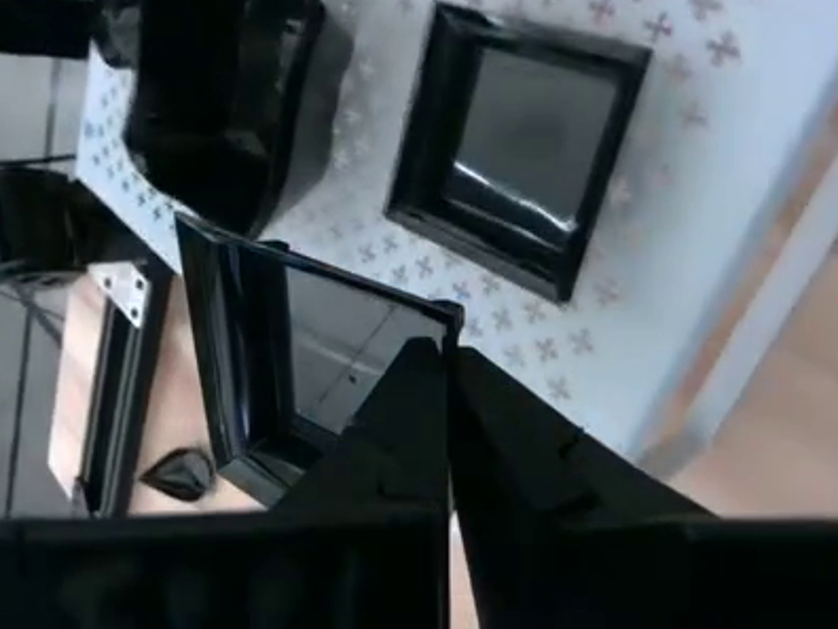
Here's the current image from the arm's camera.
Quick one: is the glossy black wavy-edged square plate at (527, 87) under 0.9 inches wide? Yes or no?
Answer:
no
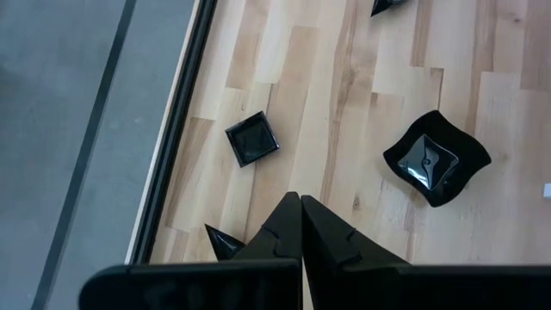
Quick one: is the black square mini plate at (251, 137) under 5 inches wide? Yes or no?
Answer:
yes
